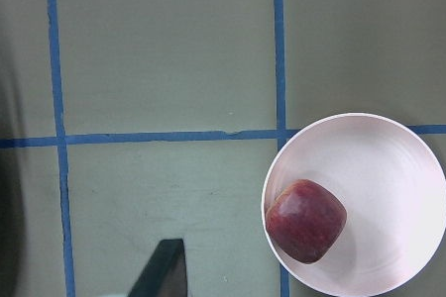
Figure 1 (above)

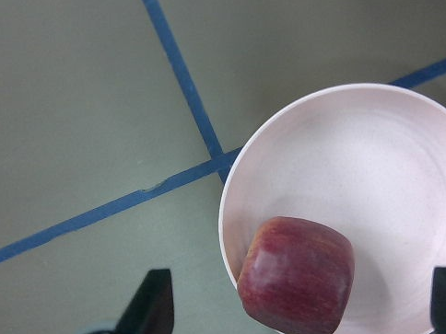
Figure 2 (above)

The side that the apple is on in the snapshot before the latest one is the right.
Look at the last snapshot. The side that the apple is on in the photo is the right.
